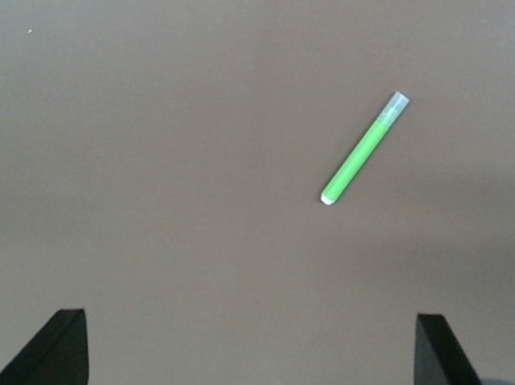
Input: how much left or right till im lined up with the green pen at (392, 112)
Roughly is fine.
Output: Right: 11 centimeters.
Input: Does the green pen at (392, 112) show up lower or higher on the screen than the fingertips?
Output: Higher.
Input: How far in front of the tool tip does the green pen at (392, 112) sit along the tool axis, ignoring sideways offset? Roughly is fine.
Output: 39 centimeters.
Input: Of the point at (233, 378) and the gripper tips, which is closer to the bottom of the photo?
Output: The point at (233, 378).
